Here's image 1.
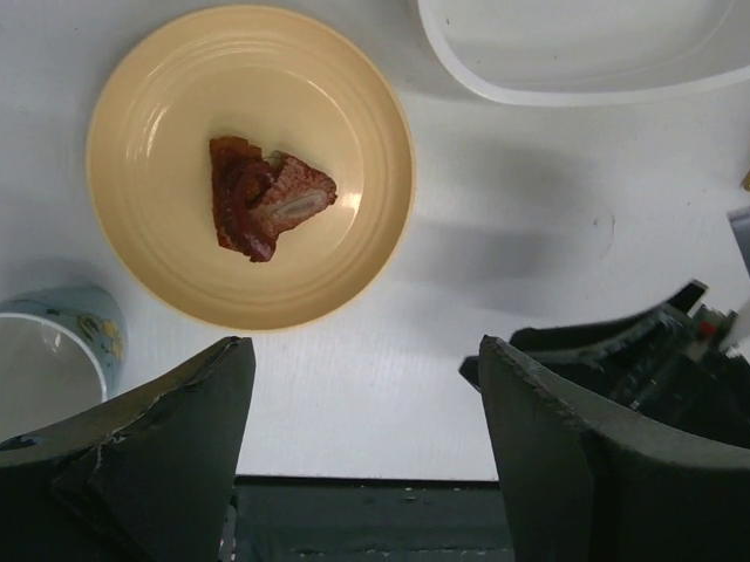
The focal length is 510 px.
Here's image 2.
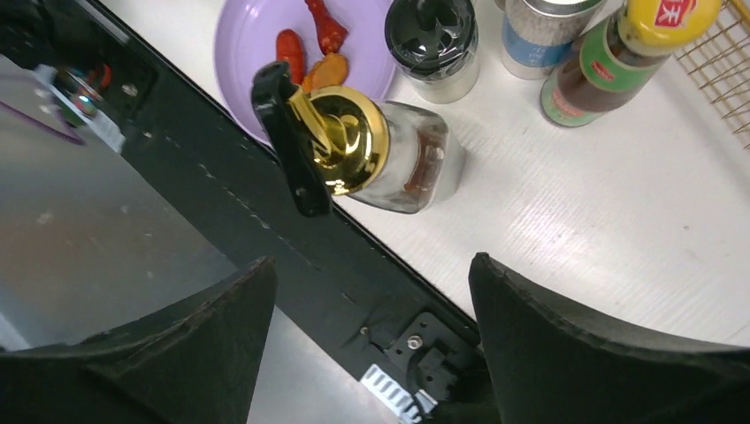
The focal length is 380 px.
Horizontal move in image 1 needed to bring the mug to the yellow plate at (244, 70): right.
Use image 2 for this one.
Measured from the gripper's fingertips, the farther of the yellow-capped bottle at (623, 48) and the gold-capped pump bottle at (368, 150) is the yellow-capped bottle.
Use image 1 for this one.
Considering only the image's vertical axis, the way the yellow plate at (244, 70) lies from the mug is up.
